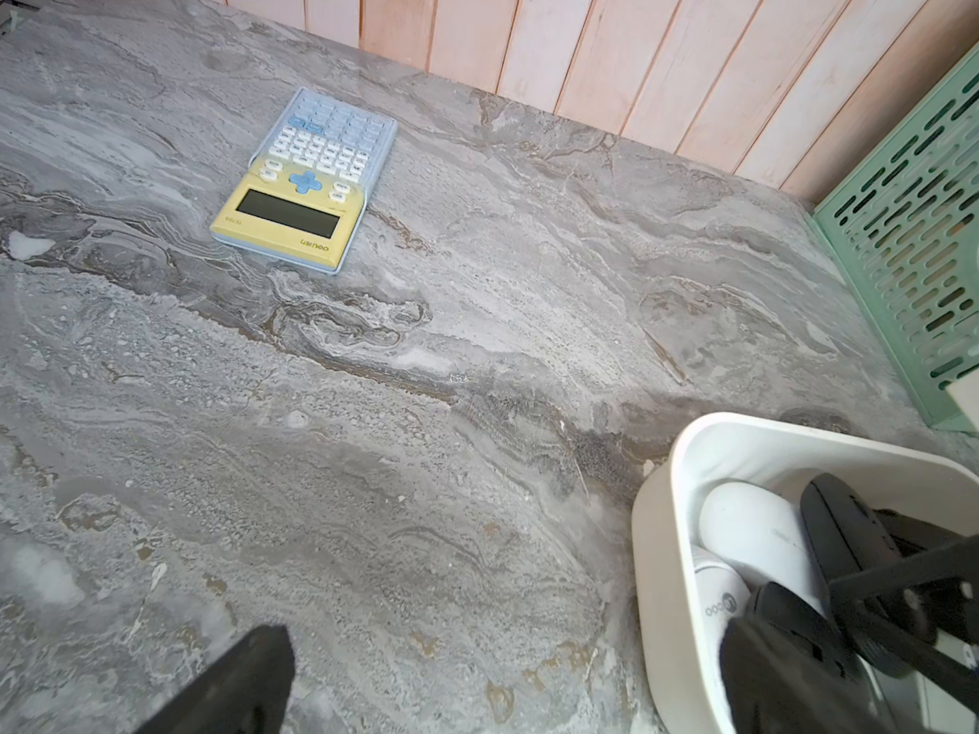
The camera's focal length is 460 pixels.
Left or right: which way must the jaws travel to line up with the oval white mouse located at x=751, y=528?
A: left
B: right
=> B
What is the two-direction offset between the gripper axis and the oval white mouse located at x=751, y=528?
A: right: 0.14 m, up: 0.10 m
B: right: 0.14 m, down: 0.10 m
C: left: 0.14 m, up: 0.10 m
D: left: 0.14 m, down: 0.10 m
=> B
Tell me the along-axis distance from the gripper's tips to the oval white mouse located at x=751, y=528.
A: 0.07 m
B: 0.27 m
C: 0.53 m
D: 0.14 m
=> D
